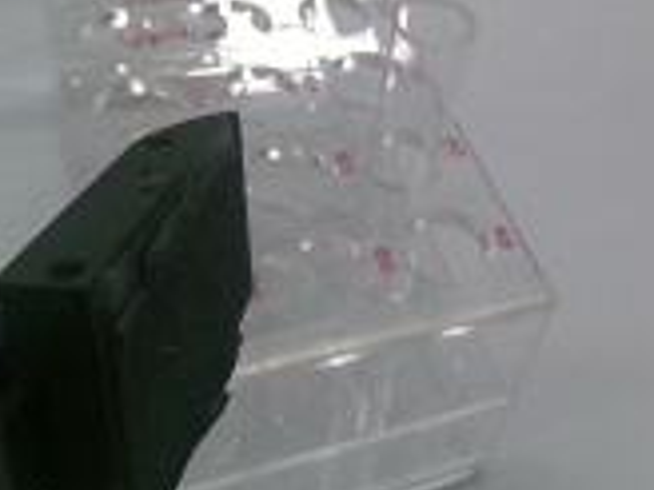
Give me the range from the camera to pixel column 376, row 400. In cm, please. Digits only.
16.6
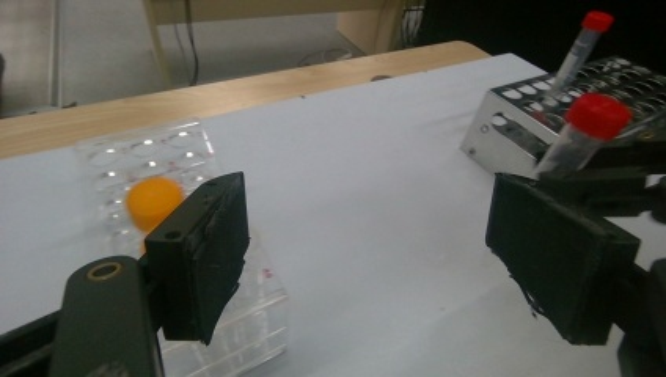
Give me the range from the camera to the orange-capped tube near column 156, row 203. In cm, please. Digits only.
12.8
